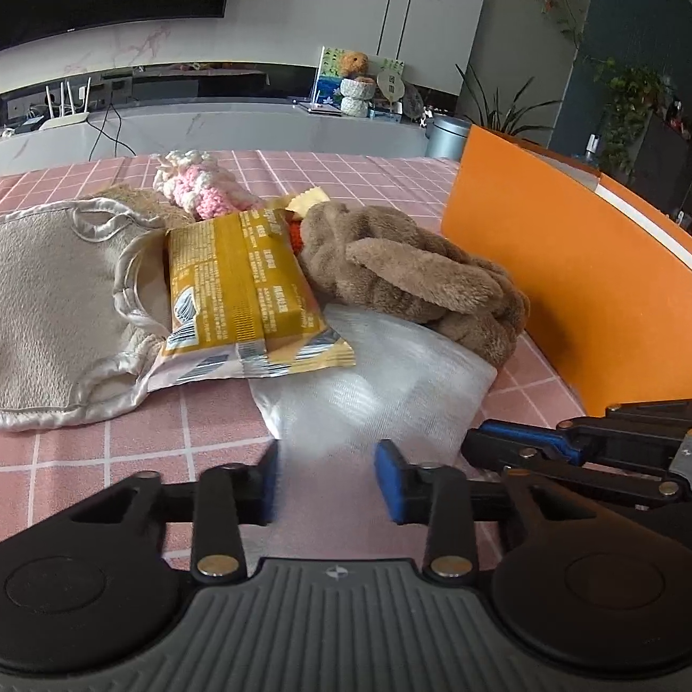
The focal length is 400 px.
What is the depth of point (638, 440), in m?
0.121
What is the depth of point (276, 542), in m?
0.138
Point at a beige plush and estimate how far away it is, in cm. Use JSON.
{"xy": [371, 258], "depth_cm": 16.9}
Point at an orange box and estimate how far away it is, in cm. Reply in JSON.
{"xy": [637, 315], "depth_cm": 17.8}
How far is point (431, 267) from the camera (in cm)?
15.6
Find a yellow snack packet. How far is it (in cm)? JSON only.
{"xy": [247, 315], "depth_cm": 16.7}
